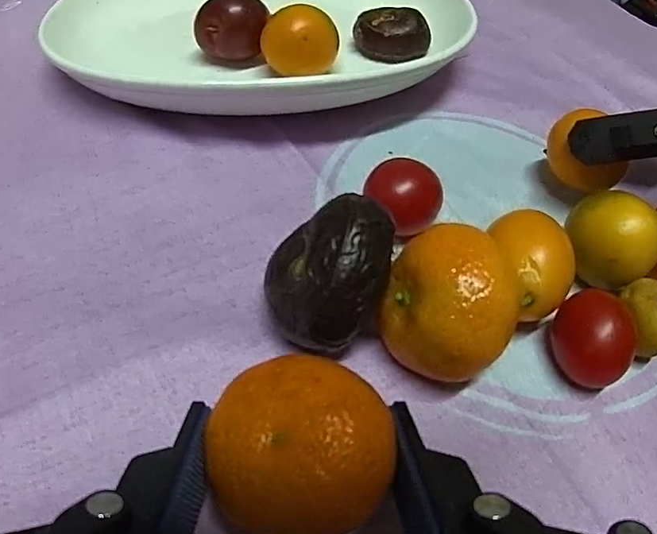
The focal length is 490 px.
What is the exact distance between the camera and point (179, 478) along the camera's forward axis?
0.084 m

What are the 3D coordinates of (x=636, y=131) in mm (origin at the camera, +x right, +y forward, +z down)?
(116, 152, -52)

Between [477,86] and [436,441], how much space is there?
209mm

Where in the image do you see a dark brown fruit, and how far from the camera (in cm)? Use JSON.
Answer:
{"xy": [393, 35], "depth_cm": 23.6}

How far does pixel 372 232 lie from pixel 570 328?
0.069 metres

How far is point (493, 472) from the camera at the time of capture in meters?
0.123

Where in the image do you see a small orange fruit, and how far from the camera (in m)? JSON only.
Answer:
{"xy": [297, 41], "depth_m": 0.206}

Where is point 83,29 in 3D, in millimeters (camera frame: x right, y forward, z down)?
(-146, 244, -146)

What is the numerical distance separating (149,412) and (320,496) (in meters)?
0.060

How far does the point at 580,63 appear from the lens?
0.306 meters

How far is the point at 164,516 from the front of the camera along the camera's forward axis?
0.073m

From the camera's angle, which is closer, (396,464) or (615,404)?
(396,464)

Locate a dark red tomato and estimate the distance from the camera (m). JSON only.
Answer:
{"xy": [229, 25], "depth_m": 0.214}

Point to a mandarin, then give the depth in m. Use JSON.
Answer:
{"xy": [300, 451], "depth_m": 0.091}

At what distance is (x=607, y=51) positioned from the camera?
33.4 centimetres

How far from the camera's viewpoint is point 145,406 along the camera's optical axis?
12.5cm

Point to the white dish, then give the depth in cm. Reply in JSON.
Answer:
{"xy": [121, 22], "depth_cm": 26.7}

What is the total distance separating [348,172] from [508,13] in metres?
0.272

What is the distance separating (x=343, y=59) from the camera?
249 mm

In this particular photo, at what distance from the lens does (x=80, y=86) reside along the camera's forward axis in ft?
0.733

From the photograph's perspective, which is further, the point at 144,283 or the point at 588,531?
the point at 144,283
